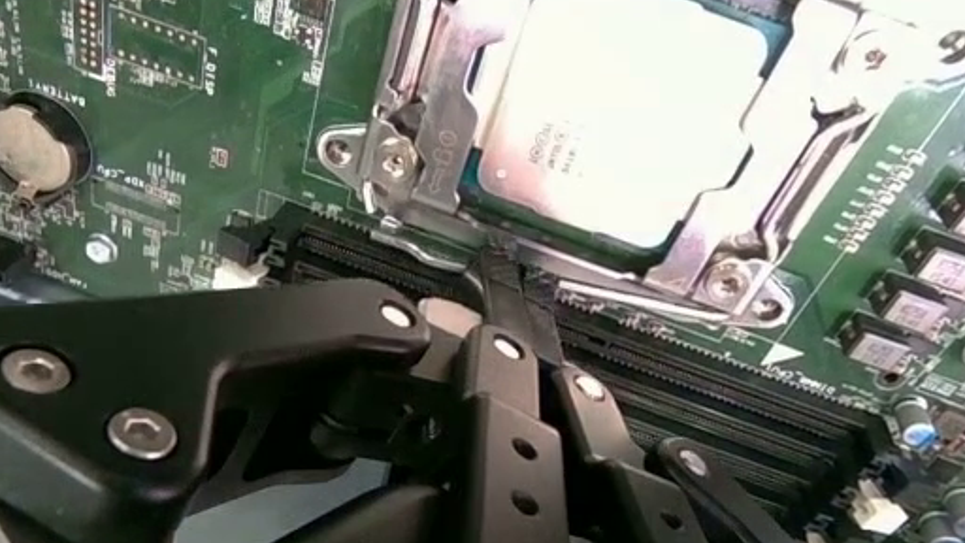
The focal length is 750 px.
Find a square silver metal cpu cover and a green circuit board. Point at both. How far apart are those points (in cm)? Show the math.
Square silver metal cpu cover: at (630, 85), depth ~ 12.6 cm
Green circuit board: at (208, 29), depth ~ 14.3 cm
Difference across the image ~ 7.9 cm
Depth difference = 14.3 - 12.6 = 1.7 cm
Distance = sqrt(difference across the image**2 + depth difference**2) = sqrt(7.9**2 + 1.7**2) = 8.1 cm
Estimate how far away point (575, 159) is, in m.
0.136
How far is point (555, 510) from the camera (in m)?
0.084
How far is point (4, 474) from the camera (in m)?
0.067
